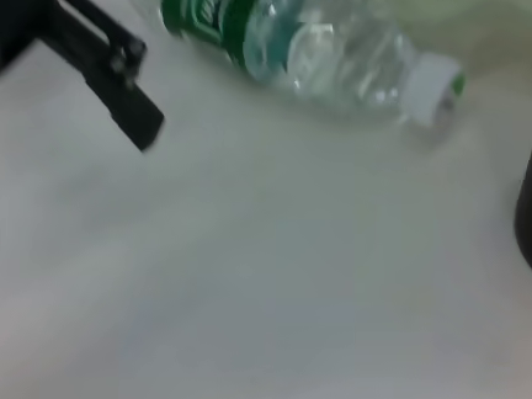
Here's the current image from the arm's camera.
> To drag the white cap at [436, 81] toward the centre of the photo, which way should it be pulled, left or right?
Left.
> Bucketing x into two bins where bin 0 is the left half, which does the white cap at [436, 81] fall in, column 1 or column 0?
Column 1.
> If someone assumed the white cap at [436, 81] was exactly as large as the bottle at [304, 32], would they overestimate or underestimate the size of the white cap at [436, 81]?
Overestimate.
